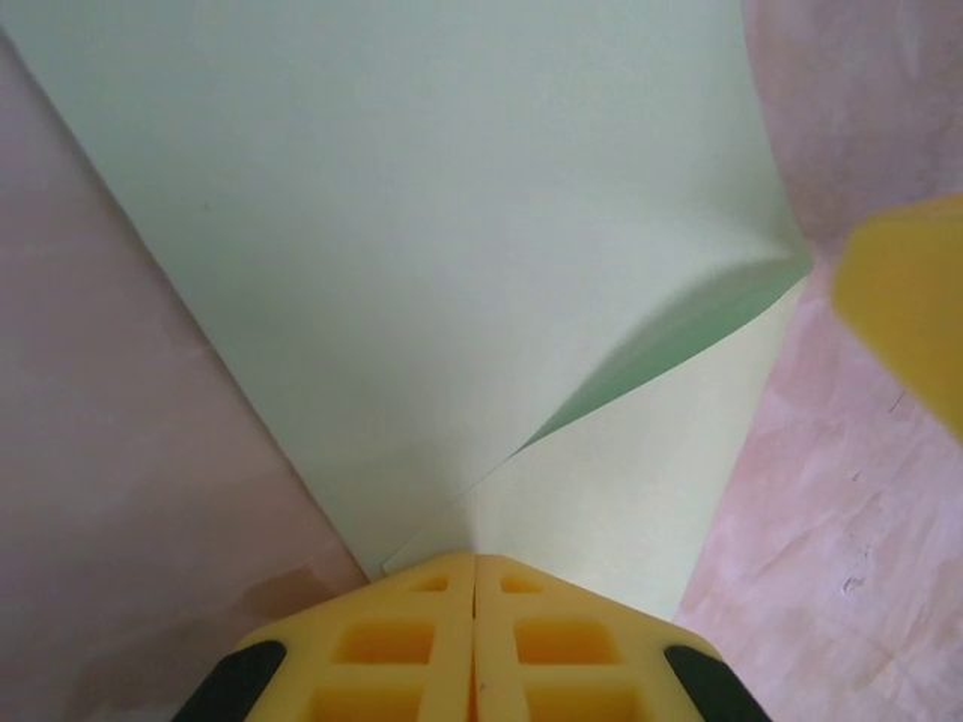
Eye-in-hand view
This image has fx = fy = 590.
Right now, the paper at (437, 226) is 5.5 cm from the gripper tips.
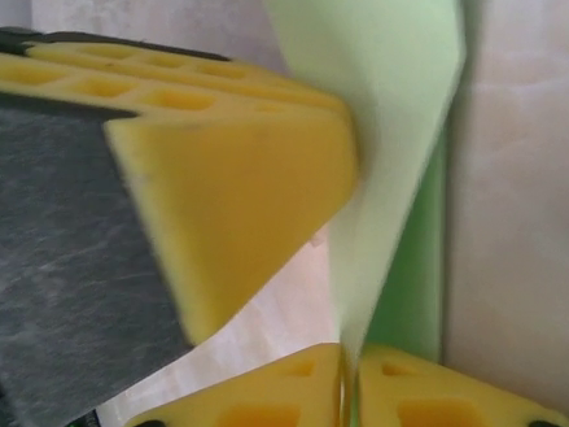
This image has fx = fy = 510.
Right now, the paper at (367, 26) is 6.2 cm from the gripper tips.
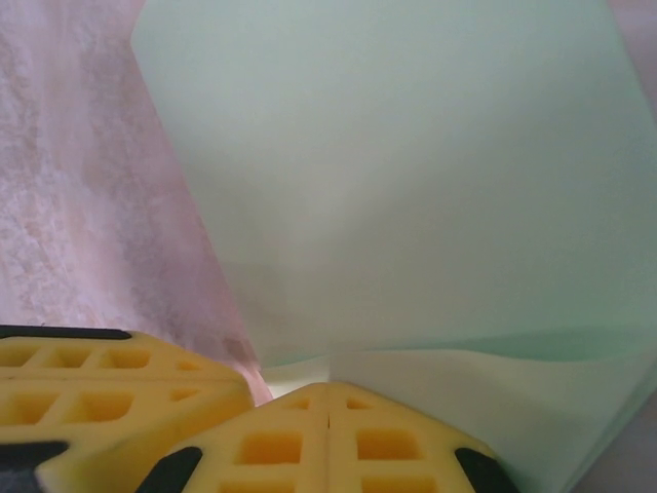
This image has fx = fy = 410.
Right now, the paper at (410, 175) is 5.6 cm from the gripper tips.
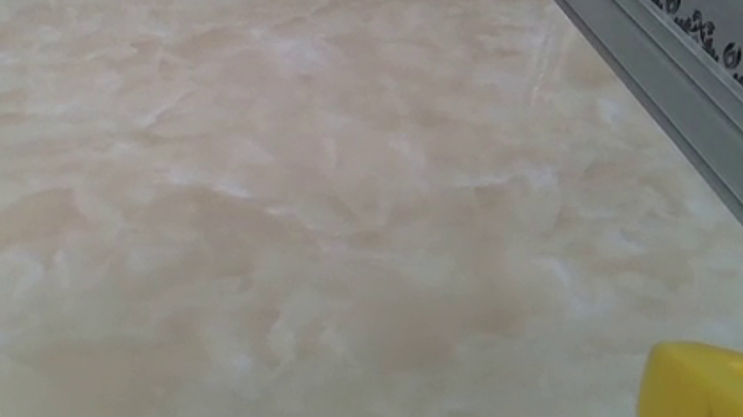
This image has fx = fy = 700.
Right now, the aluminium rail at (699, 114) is 31.5 cm from the gripper tips.
